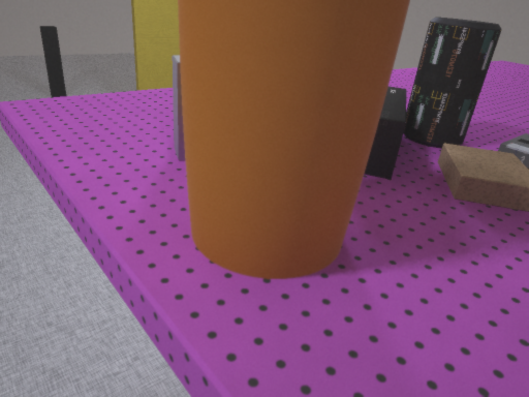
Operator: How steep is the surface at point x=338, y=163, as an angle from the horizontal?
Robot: about 87 deg
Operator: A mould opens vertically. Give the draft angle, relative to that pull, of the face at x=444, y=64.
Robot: about 0 deg
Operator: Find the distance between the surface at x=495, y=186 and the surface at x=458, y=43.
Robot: about 153 mm
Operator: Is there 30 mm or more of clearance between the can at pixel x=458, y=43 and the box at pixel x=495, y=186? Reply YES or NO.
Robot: YES
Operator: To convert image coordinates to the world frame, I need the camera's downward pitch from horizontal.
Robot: about 28 deg
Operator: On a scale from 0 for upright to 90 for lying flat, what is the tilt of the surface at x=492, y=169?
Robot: about 90 deg
